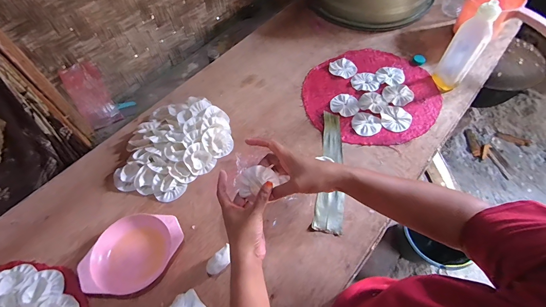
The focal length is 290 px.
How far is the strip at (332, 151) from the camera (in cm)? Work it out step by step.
Edge pixels: (338, 116), (325, 232)
True size ≈ 27.1 cm
Size in pixels = √((338 - 325)² + (232 - 116)²) = 117 px
Depth = focal length · true size / size in pixels = 290 · 27.1 / 117 = 67.2 cm
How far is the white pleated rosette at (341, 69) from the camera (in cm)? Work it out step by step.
Edge pixels: (328, 69), (357, 69)
True size ≈ 8.4 cm
Size in pixels = 357 - 328 = 29 px
Depth = focal length · true size / size in pixels = 290 · 8.4 / 29 = 84.0 cm
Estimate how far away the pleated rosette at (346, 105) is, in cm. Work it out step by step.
Edge pixels: (329, 107), (359, 107)
True size ≈ 7.8 cm
Size in pixels = 359 - 329 = 30 px
Depth = focal length · true size / size in pixels = 290 · 7.8 / 30 = 75.4 cm
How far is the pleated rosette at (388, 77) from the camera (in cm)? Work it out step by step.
Edge pixels: (375, 76), (405, 76)
True size ≈ 8.2 cm
Size in pixels = 405 - 375 = 30 px
Depth = focal length · true size / size in pixels = 290 · 8.2 / 30 = 79.3 cm
